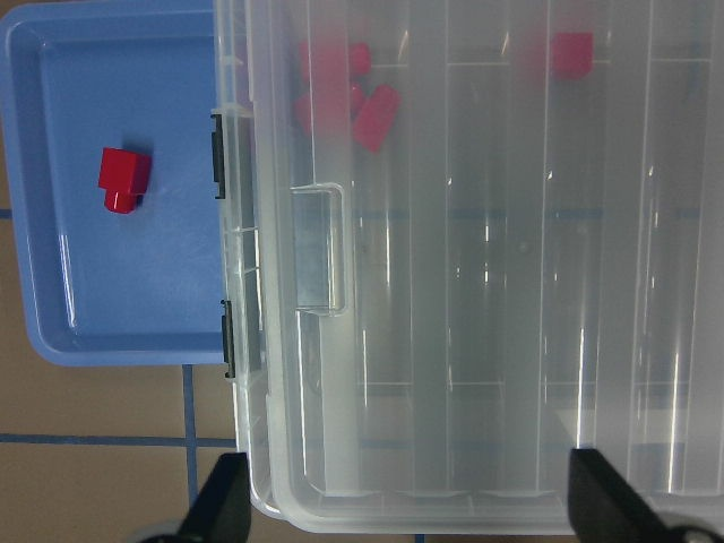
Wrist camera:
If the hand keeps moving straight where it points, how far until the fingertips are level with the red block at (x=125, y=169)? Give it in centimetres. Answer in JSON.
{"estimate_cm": 31.8}
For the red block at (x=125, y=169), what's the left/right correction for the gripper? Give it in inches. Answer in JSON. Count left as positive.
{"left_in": 9.0}
